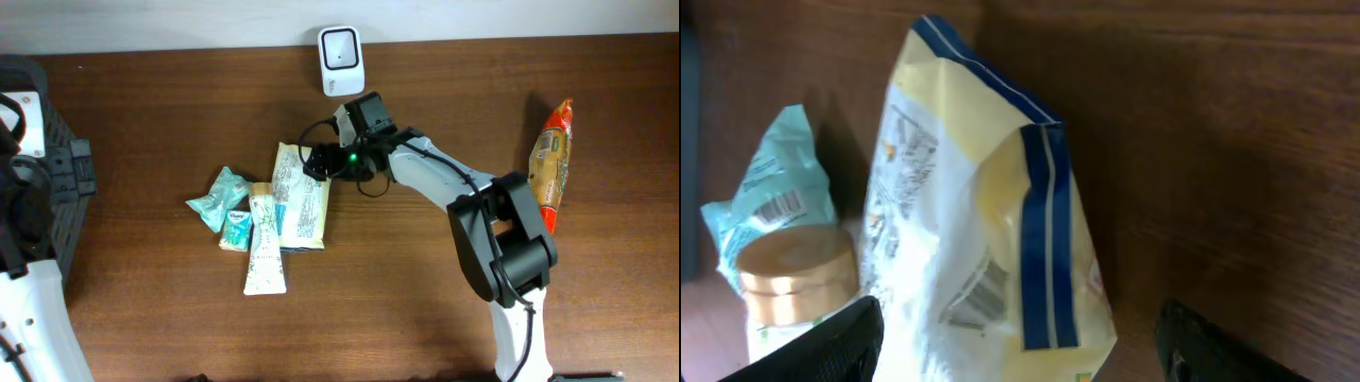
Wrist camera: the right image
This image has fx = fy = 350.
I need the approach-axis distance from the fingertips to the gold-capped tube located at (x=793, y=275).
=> roughly 5.5 centimetres
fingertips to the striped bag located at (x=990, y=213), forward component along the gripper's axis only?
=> roughly 0.9 centimetres
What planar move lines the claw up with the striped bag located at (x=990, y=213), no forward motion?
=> left by 0.7 centimetres, up by 2.7 centimetres
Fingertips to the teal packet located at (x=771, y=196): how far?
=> roughly 17.4 centimetres
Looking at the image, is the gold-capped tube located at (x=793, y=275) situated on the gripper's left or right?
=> left
